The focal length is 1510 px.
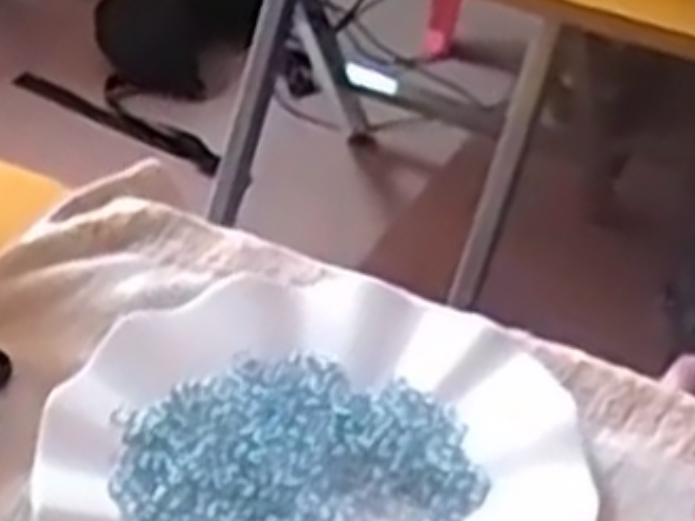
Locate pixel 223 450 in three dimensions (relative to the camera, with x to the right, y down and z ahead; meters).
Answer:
(-0.043, 0.066, 0.523)

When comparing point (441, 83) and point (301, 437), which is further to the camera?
point (441, 83)

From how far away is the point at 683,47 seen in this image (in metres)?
0.807

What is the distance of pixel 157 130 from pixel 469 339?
3.352 ft

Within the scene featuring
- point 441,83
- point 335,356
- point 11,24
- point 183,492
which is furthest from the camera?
point 11,24

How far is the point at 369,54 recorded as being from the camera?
1.558 m

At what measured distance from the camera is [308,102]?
5.265 feet

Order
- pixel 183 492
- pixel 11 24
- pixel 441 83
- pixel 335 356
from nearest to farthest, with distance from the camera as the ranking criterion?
pixel 183 492 < pixel 335 356 < pixel 441 83 < pixel 11 24

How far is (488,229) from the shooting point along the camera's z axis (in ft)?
5.289

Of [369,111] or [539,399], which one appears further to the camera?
[369,111]

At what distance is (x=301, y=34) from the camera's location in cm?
157.0

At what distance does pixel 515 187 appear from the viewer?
1604 millimetres

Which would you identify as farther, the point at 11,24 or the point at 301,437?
the point at 11,24

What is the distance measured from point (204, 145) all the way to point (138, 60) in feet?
0.641

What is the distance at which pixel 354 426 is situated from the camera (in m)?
0.538

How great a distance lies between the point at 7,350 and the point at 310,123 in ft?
3.488

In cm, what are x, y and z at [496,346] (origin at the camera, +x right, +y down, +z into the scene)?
(5.6, 3.3, 58.3)

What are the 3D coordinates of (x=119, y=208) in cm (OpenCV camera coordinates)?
(-9.6, -2.2, 63.6)

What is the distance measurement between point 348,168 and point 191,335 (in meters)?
1.095

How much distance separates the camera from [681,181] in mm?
1649

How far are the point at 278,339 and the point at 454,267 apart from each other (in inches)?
45.62

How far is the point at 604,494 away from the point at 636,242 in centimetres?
110.8

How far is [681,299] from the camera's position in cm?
130.3
